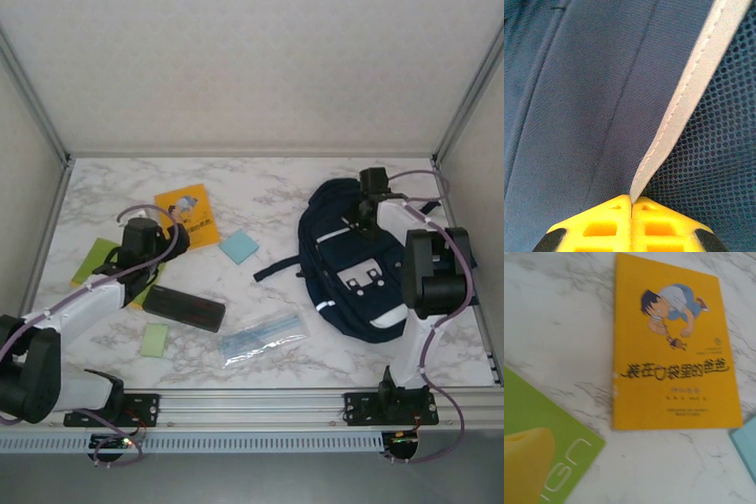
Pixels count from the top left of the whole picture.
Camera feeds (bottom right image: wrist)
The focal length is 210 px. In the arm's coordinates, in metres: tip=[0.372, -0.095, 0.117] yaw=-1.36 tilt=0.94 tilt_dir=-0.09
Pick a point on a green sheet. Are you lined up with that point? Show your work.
Green sheet: pixel (520, 409)
Where the gripper would land if lowered straight down: (614, 448)
Error right in the image ≈ -0.080 m
Error up in the image ≈ 0.027 m
Image right, in the arm's axes = (cos(yaw), sin(yaw)) = (cos(-1.36), sin(-1.36)) = (0.209, -0.978)
Image up, in the arm's axes = (-sin(yaw), cos(yaw)) = (0.978, 0.209)
Move = error right * image right + error up * image up = -0.080 * (0.209, -0.978) + 0.027 * (0.978, 0.209) = (0.010, 0.084) m
New position = tip + move = (0.372, -0.095) + (0.010, 0.084) = (0.382, -0.011) m
Distance to move = sqrt(0.010^2 + 0.084^2) = 0.085 m
Lined up (within 0.02 m)? 0.085 >= 0.02, so no
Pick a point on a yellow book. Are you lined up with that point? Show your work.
Yellow book: pixel (669, 346)
Where the gripper would land if lowered straight down: (614, 448)
Error right in the image ≈ 0.049 m
Error up in the image ≈ 0.108 m
Image right, in the arm's axes = (cos(yaw), sin(yaw)) = (cos(-1.36), sin(-1.36)) = (0.209, -0.978)
Image up, in the arm's axes = (-sin(yaw), cos(yaw)) = (0.978, 0.209)
Move = error right * image right + error up * image up = 0.049 * (0.209, -0.978) + 0.108 * (0.978, 0.209) = (0.116, -0.025) m
New position = tip + move = (0.372, -0.095) + (0.116, -0.025) = (0.488, -0.120) m
Distance to move = sqrt(0.116^2 + (-0.025)^2) = 0.119 m
Lined up (within 0.02 m)? 0.119 >= 0.02, so no
